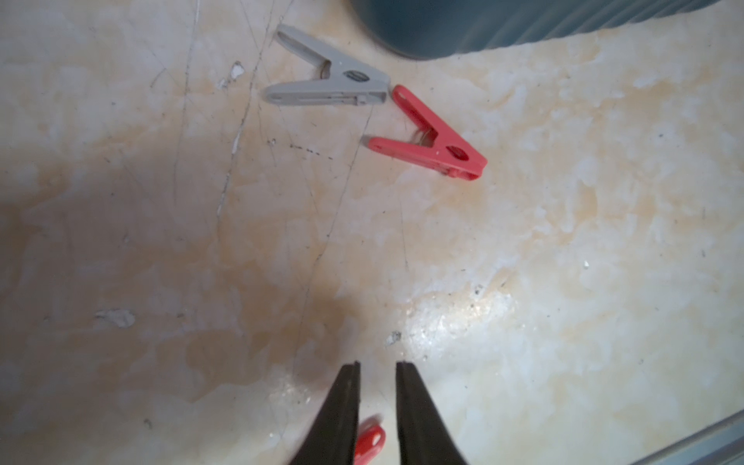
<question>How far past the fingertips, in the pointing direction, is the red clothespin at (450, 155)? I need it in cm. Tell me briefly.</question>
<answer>The red clothespin at (450, 155): 6.0 cm.</answer>
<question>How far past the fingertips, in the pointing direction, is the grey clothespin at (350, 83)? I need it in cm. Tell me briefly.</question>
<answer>The grey clothespin at (350, 83): 7.0 cm.</answer>
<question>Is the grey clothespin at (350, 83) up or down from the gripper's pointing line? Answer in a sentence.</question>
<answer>In the end effector's frame, the vertical direction toward the grey clothespin at (350, 83) is up.</answer>
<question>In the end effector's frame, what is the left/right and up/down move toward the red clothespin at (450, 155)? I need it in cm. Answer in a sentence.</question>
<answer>Move the gripper 3.5 cm right and 6.2 cm up.</answer>
